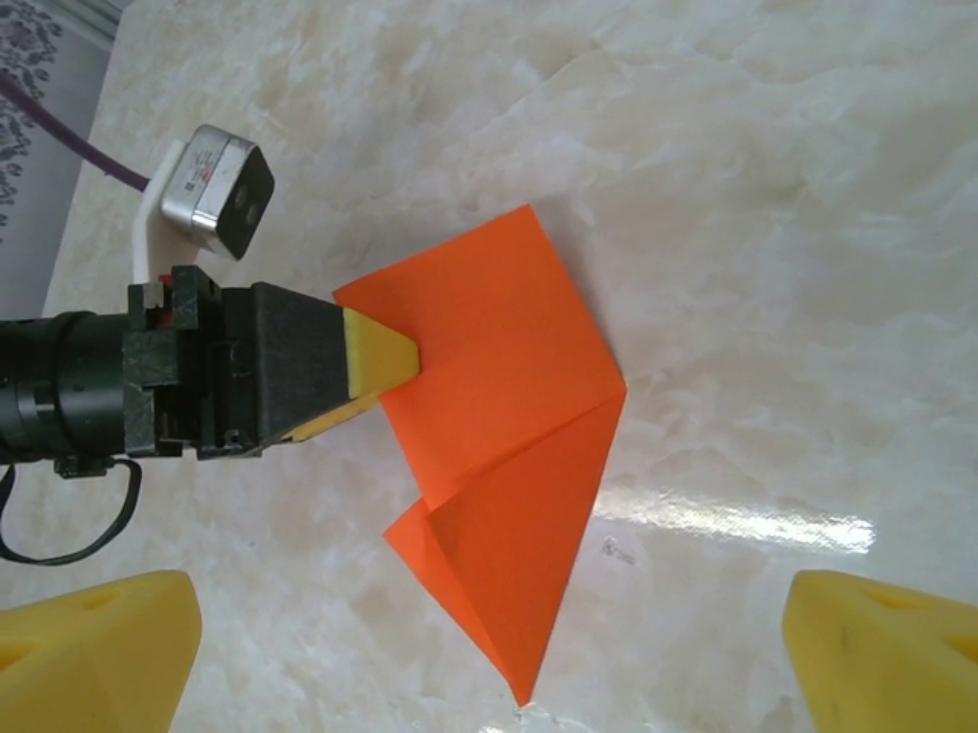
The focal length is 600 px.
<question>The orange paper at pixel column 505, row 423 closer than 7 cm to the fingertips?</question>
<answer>no</answer>
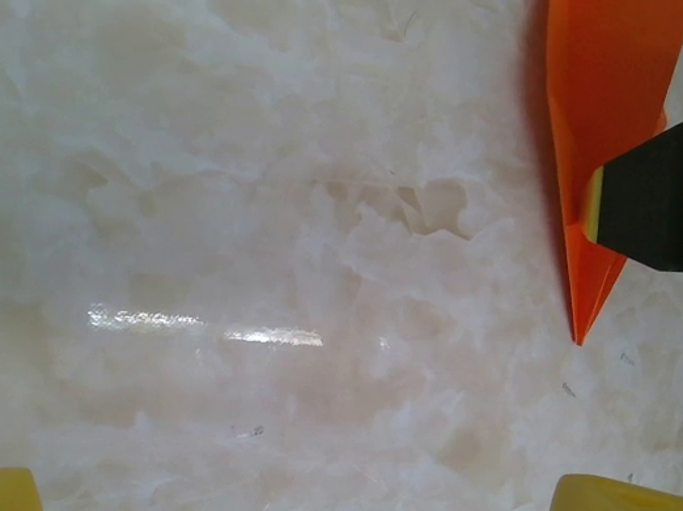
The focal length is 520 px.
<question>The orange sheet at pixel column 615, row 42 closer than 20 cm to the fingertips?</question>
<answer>no</answer>
